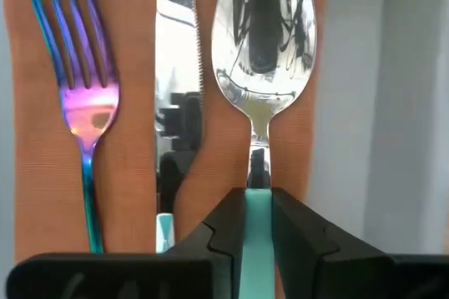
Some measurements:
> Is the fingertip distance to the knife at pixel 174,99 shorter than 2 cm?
no
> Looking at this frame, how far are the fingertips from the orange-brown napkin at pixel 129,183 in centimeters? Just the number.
5.3
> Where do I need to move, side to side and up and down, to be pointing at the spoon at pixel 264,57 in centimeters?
right by 0.2; up by 5.3
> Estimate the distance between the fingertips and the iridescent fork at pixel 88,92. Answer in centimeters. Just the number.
8.0
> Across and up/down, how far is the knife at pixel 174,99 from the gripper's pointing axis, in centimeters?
left by 3.2; up by 3.8
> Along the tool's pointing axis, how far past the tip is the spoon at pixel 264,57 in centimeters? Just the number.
1.4
